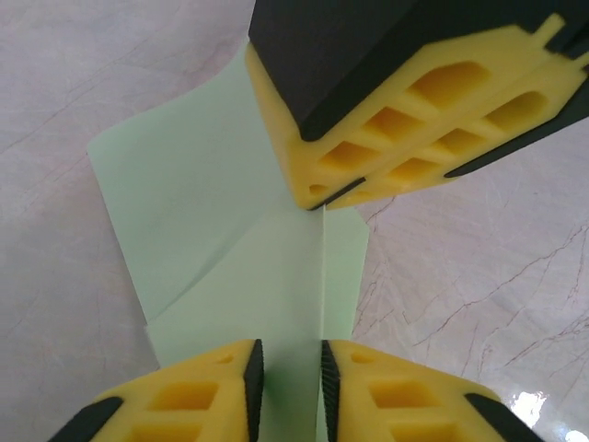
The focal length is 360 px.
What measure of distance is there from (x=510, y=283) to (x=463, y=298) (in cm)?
2.2

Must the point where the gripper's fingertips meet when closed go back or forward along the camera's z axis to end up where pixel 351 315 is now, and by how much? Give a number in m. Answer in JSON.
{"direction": "forward", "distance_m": 0.044}

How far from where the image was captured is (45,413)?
117 mm

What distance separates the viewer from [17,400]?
4.65 inches

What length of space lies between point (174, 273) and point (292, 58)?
10.3 cm

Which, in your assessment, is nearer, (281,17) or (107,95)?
(281,17)

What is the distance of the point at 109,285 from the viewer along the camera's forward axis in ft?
0.452

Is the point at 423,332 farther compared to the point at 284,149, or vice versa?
the point at 423,332

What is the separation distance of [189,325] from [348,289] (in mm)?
61

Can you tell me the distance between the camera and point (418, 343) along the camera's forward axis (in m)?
0.133

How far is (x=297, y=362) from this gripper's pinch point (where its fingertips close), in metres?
0.016

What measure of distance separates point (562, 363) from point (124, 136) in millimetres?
206

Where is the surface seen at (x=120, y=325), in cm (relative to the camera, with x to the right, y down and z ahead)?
(-6.2, 3.8, 13.1)

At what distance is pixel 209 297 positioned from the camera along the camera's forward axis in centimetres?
13.4

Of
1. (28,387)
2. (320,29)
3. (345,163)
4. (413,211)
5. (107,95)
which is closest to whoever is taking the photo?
(320,29)

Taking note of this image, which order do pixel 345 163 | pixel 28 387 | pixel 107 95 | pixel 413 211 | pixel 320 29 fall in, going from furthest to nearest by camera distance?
pixel 107 95 > pixel 413 211 > pixel 28 387 > pixel 345 163 > pixel 320 29

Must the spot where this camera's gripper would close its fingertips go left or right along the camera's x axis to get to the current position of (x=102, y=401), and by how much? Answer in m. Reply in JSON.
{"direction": "left", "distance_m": 0.033}

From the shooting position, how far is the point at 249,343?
3.36 inches

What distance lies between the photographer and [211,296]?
13.4 cm

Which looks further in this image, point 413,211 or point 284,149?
point 413,211

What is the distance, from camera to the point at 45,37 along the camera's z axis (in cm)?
20.3

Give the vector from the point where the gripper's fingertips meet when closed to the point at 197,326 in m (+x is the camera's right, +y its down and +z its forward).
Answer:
(-0.034, 0.002, 0.037)

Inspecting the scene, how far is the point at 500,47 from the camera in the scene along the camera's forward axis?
48mm

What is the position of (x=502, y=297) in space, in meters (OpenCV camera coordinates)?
(0.085, 0.030, 0.143)

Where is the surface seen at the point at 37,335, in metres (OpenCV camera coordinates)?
(-0.090, 0.041, 0.128)

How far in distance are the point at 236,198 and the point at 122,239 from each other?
0.049m

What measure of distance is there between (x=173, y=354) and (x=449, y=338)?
101 millimetres
